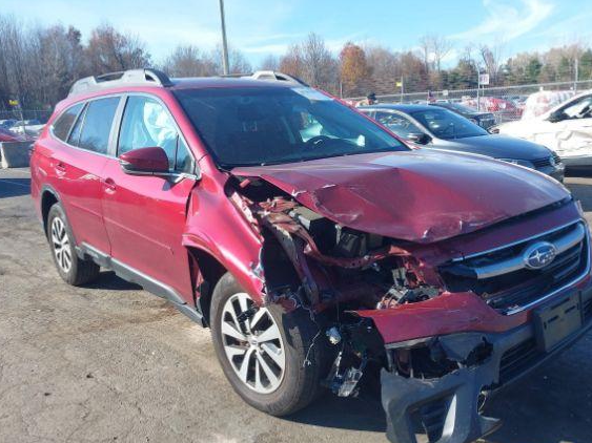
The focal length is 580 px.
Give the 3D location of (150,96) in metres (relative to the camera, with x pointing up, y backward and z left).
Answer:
(0.93, -4.32, 1.08)

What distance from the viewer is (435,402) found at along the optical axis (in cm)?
251

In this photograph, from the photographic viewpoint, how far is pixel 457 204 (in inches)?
115

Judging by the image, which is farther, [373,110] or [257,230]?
[373,110]

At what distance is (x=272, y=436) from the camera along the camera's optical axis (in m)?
3.16

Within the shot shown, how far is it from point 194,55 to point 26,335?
62746mm

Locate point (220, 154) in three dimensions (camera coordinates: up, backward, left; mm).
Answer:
(422, -3659, 478)

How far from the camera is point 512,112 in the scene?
25639 millimetres

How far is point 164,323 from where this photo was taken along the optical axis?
4875 millimetres

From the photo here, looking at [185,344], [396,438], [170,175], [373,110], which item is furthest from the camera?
[373,110]

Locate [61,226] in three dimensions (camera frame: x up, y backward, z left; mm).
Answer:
(-48, -5828, 2352)

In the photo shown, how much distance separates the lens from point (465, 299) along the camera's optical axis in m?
2.59

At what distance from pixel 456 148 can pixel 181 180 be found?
5811 millimetres

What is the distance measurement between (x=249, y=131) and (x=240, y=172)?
689 millimetres

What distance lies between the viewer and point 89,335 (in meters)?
4.71

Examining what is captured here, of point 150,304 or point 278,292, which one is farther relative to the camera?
point 150,304

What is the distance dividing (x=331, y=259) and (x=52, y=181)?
390cm

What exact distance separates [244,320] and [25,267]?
4.60m

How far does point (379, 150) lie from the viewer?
423 centimetres

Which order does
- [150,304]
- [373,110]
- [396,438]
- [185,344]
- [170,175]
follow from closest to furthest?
[396,438] → [170,175] → [185,344] → [150,304] → [373,110]

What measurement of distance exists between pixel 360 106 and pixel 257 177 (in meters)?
7.77

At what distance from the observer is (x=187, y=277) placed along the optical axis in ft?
12.2

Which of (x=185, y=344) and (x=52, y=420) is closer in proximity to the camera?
(x=52, y=420)
